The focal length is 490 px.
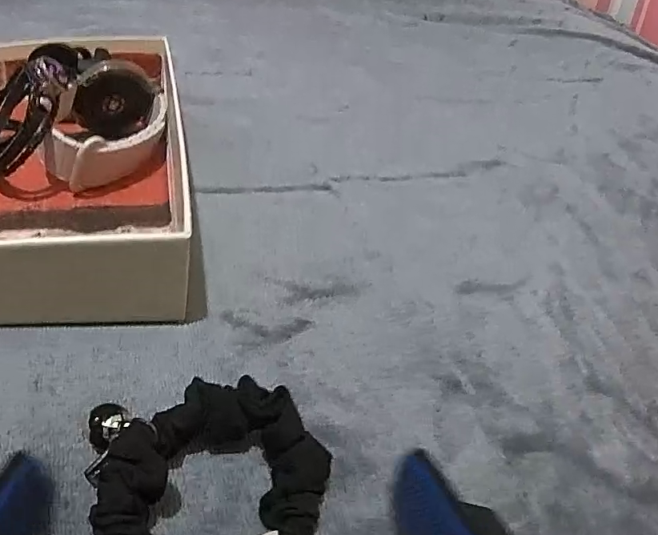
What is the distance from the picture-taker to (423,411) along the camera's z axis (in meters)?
0.151

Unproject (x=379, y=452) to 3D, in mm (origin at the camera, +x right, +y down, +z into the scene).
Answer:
(16, 52, 136)

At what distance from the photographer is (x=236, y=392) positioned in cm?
12.3

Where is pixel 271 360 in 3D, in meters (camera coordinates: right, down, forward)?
(-0.018, 0.029, 0.153)

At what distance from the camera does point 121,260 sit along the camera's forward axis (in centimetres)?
13.1

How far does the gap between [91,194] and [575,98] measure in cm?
42.7

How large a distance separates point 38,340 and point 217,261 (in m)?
0.074

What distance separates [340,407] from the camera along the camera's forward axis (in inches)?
5.71

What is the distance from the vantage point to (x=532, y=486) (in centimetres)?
13.6

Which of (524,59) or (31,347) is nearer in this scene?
(31,347)

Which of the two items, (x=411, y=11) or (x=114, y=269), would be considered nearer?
(x=114, y=269)

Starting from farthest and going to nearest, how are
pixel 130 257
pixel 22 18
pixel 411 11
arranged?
pixel 411 11 → pixel 22 18 → pixel 130 257

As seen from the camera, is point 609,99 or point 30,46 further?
point 609,99

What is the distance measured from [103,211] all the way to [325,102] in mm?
205

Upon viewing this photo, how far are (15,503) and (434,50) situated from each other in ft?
1.907

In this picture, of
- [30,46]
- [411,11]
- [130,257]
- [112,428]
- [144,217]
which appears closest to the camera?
[112,428]

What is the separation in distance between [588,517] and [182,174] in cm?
17.9

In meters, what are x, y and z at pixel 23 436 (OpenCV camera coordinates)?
(-0.080, 0.044, 0.108)

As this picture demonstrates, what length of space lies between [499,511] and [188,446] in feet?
0.305

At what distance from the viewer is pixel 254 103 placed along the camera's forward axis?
31.8 cm

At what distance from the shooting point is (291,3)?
667 millimetres

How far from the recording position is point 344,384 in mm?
152

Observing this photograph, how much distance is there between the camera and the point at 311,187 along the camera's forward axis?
0.245 m
